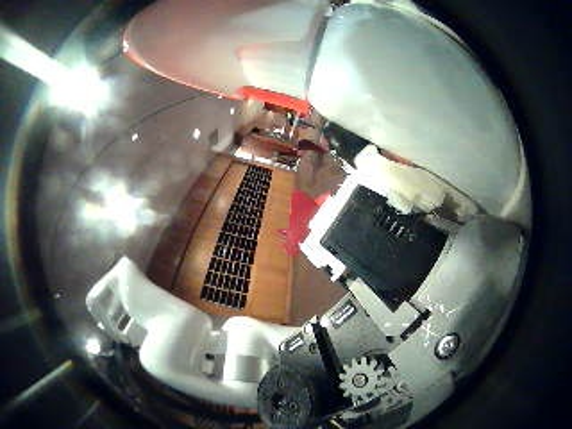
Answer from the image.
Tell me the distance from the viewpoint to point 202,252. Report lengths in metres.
2.40

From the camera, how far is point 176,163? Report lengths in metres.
2.23

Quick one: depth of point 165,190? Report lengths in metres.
2.15

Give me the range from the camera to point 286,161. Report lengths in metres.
4.51

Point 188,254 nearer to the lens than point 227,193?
Yes

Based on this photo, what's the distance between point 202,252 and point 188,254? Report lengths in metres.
0.30

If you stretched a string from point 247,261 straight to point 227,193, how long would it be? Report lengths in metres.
1.83

